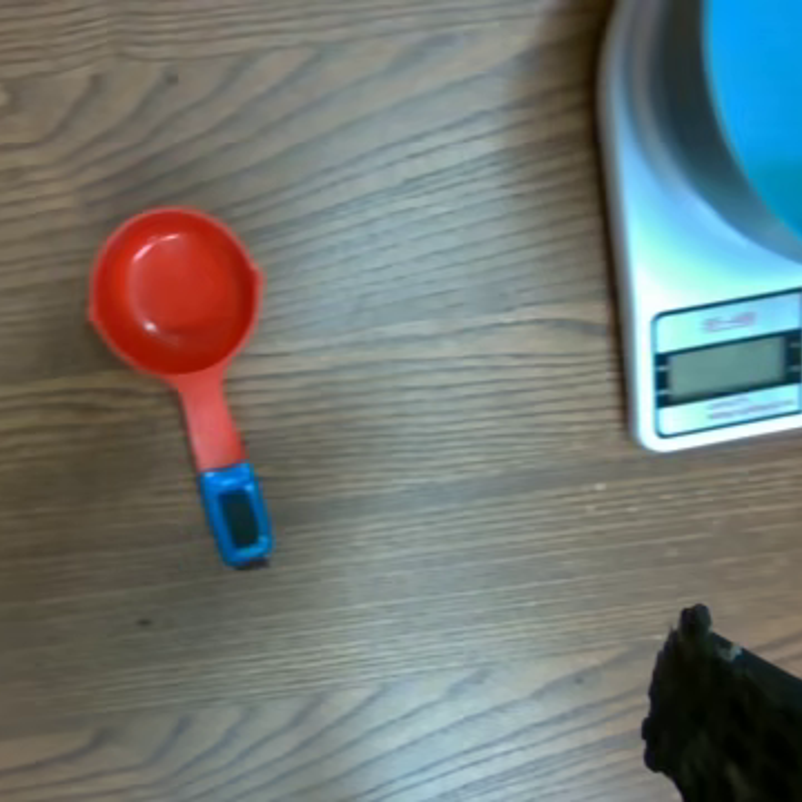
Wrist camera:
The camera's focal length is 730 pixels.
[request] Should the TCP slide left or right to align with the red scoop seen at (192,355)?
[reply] left
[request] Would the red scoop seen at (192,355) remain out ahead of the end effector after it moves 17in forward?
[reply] no
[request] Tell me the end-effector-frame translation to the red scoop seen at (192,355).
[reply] left 2.1in, down 1.6in, forward 8.0in
